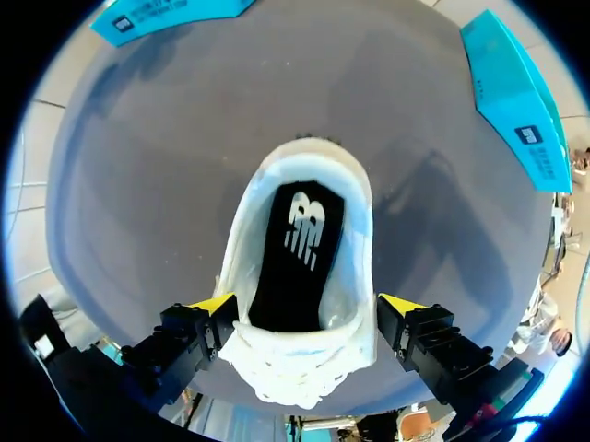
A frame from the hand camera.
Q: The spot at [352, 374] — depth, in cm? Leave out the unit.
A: 23.2
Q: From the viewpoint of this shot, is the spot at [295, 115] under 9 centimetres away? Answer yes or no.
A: no
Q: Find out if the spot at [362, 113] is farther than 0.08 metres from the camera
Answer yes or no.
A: yes
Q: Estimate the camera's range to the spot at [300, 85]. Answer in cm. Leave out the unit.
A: 17.1
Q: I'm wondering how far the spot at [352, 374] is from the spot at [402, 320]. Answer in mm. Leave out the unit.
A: 246
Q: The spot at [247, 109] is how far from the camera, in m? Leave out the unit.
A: 0.171
